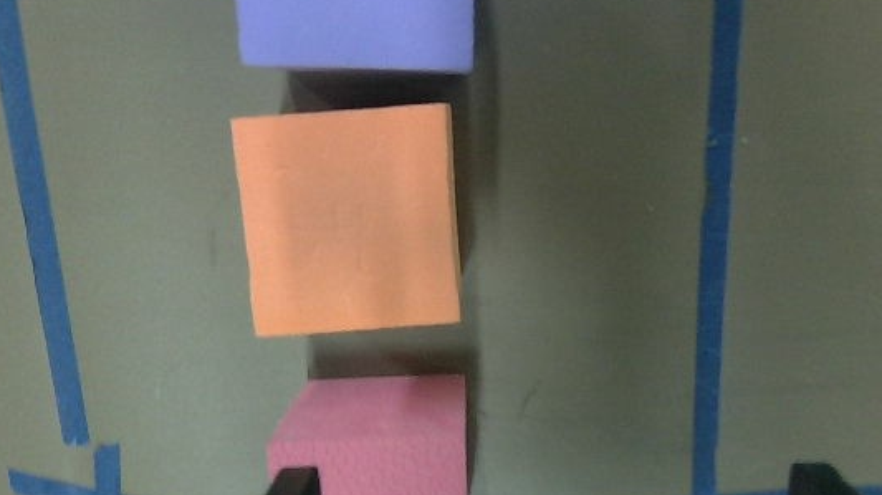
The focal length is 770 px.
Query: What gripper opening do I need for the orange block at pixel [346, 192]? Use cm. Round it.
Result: Maybe 6 centimeters.
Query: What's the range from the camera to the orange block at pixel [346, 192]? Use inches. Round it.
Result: 8 inches, roughly.
